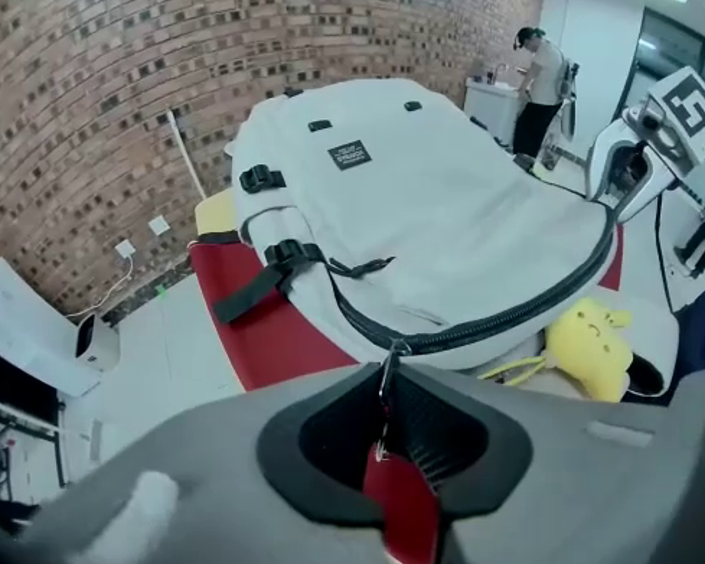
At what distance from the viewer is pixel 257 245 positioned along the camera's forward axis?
0.22m

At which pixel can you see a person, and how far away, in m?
(539,82), 1.022 m

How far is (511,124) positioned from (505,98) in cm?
33.5

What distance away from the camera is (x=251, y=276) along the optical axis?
239 mm

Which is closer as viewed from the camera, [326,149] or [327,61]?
[326,149]

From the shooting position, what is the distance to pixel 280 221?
0.703 ft

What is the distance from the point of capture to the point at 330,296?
182 millimetres

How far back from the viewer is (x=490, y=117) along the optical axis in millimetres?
1456

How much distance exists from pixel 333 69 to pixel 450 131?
121.4cm

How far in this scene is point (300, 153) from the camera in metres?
0.22

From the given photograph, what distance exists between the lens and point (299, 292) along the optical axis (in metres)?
0.20

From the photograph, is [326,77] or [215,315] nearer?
[215,315]

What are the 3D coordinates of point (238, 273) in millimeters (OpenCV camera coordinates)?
(-132, -8, 242)

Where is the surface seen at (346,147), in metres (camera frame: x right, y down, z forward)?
(-0.010, -0.151, 0.221)

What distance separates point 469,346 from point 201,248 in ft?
1.04

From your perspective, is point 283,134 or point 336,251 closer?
point 336,251

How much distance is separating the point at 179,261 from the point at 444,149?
1530 millimetres

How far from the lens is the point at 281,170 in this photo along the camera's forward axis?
22.8 centimetres

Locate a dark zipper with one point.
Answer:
(522,306)
